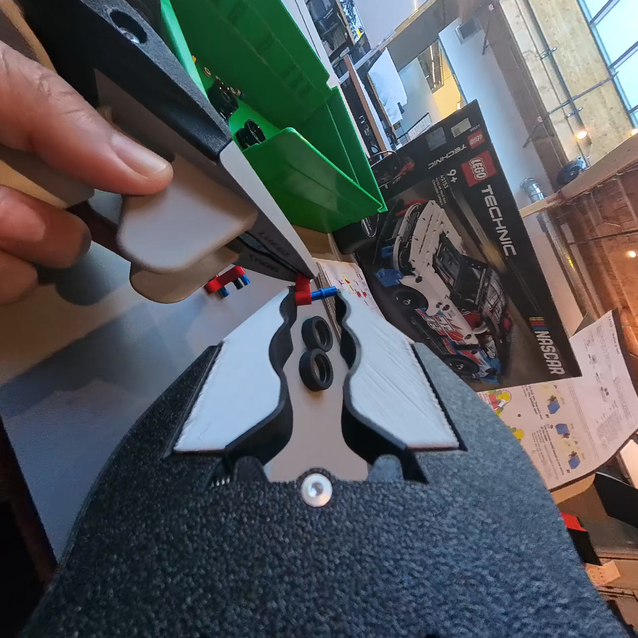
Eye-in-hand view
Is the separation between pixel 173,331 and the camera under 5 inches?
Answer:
No.
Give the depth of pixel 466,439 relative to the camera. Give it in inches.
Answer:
2.6 inches.
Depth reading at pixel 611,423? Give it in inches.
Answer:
23.3 inches.
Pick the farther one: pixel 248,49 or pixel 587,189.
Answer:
Pixel 587,189.
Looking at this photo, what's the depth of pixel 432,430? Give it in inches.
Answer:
2.6 inches.
